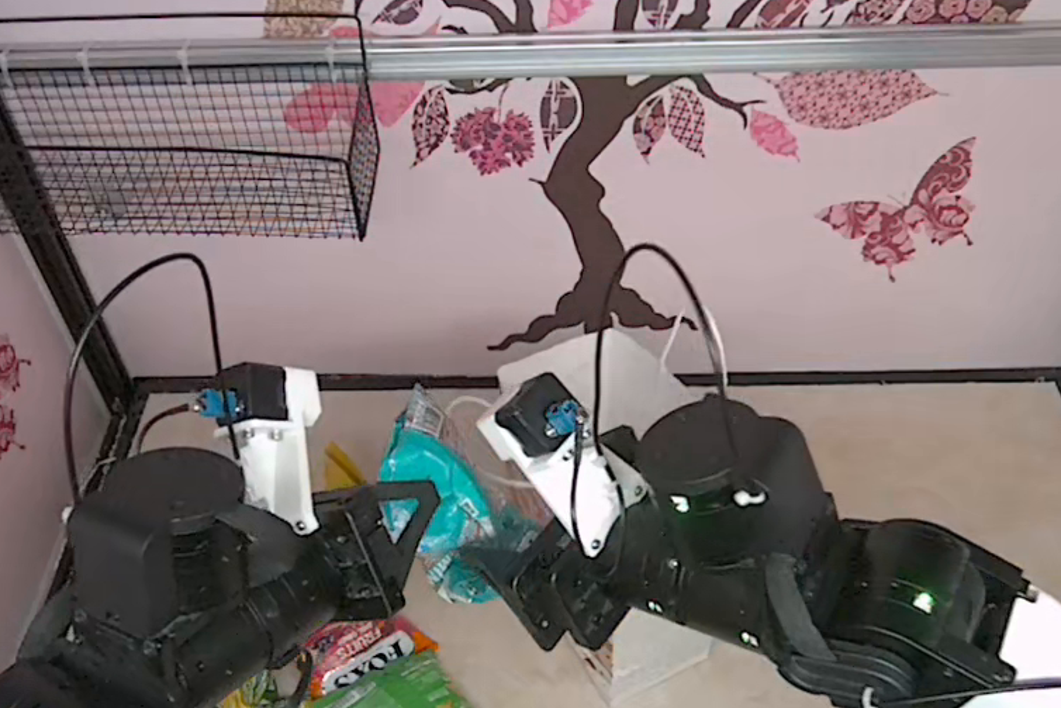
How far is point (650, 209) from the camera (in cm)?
111.1
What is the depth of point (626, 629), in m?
0.73
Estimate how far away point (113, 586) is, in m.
0.42
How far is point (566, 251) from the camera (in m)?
1.15
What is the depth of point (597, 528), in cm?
53.4
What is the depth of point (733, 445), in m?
0.40
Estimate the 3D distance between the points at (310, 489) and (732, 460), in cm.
22.9
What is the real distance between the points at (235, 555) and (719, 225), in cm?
81.9
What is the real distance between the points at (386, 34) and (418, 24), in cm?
3.2
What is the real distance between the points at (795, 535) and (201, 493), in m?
0.26
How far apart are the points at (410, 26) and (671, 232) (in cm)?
36.3
